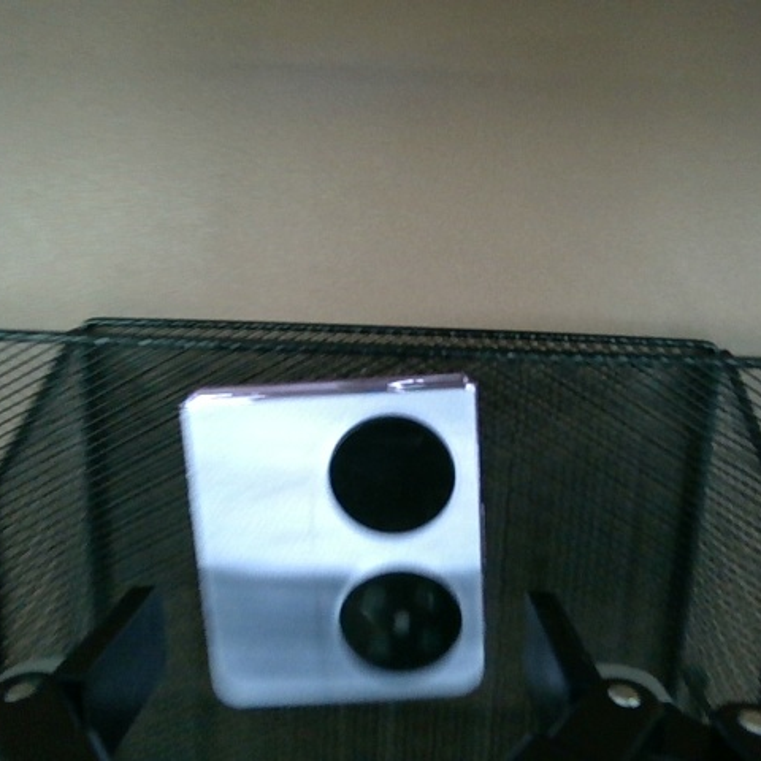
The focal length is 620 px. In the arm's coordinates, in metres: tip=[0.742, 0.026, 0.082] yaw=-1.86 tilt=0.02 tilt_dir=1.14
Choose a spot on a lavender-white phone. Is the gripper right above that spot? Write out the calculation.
Lavender-white phone: pixel (335, 539)
Going straight down, the gripper lands at: (348, 606)
Gap right in the image: about -0.003 m
Gap up in the image: about 0.021 m
Image right, in the arm's axes = (cos(yaw), sin(yaw)) = (cos(-1.86), sin(-1.86)) = (-0.285, -0.958)
Image up, in the arm's axes = (-sin(yaw), cos(yaw)) = (0.958, -0.285)
Move = gap right * image right + gap up * image up = -0.003 * (-0.285, -0.958) + 0.021 * (0.958, -0.285) = (0.021, -0.003) m
New position = tip + move = (0.742, 0.026) + (0.021, -0.003) = (0.763, 0.023) m
Length of the move = sqrt(0.021^2 + (-0.003)^2) = 0.021 m
Lined up (within 0.02 m)? 0.021 >= 0.02, so no
